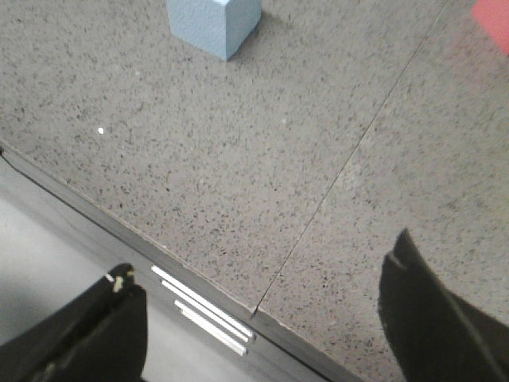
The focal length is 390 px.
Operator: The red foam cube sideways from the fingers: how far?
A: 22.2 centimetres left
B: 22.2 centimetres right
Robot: B
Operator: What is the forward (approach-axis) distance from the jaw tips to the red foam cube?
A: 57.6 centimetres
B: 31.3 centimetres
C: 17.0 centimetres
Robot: B
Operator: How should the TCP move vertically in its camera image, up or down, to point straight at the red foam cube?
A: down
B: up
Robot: B
